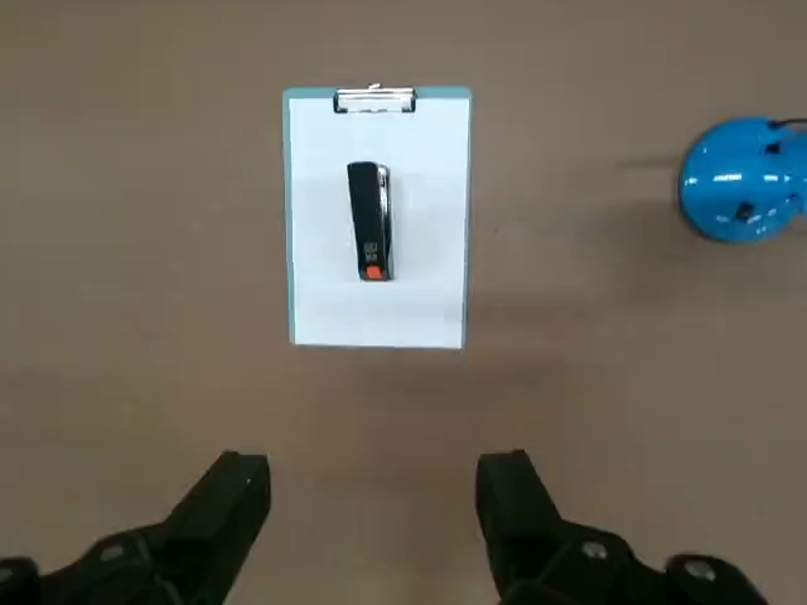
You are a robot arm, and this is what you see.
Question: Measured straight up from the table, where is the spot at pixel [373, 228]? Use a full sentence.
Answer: Measured up from the table, the spot at pixel [373, 228] is at 65 mm.

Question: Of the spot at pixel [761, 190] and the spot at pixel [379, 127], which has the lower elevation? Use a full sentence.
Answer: Of the spot at pixel [761, 190] and the spot at pixel [379, 127], the spot at pixel [379, 127] is lower.

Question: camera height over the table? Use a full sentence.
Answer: The camera is 596 mm above the table.

